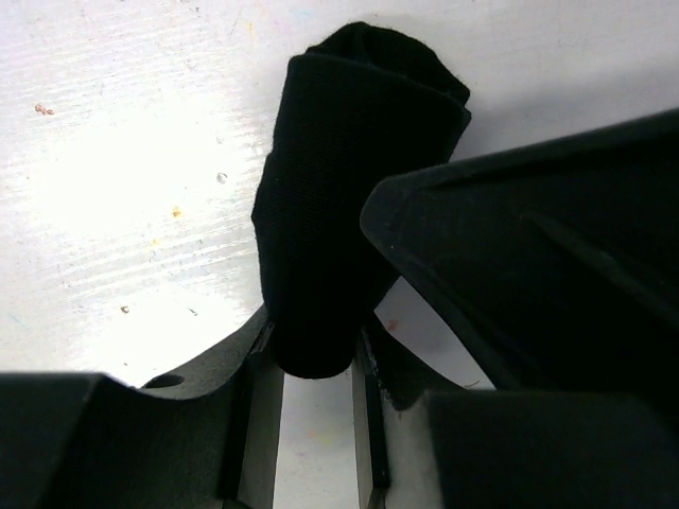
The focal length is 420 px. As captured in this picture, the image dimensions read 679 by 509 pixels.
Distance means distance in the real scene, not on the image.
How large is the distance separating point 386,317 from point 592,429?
134 millimetres

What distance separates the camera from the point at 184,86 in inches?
5.66

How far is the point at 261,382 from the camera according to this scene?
0.091 meters

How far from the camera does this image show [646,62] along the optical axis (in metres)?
0.150

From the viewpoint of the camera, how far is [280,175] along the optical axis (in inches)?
4.24

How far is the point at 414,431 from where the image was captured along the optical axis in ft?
0.143

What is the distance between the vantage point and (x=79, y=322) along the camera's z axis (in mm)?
159

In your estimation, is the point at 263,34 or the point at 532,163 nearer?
the point at 532,163

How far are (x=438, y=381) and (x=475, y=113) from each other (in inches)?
4.31

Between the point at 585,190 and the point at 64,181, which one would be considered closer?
the point at 585,190

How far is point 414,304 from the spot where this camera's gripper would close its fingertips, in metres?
0.039

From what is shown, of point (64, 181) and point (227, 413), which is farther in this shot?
point (64, 181)

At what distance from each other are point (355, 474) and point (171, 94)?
16.9cm

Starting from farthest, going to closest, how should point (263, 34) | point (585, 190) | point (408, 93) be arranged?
point (263, 34) > point (408, 93) > point (585, 190)

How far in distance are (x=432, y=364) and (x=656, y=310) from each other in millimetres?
122

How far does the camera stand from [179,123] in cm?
14.6

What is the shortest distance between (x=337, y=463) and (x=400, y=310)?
0.242ft

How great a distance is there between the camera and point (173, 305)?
6.29 inches

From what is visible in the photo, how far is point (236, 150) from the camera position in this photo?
0.149 meters

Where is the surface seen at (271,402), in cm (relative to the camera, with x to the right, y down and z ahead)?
(-1.7, 3.7, 10.5)

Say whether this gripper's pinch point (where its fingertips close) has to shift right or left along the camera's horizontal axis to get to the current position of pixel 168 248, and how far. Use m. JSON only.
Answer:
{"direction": "left", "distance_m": 0.058}

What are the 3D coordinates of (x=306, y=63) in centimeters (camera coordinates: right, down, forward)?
(-0.8, -4.7, 10.1)

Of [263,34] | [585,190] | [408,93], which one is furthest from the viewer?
[263,34]

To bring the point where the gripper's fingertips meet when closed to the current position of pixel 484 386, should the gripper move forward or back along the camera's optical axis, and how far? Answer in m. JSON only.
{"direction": "forward", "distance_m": 0.025}

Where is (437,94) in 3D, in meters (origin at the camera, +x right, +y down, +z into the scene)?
(0.023, -0.038, 0.097)

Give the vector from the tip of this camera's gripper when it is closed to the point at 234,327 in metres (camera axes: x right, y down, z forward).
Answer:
(-0.034, 0.010, 0.014)
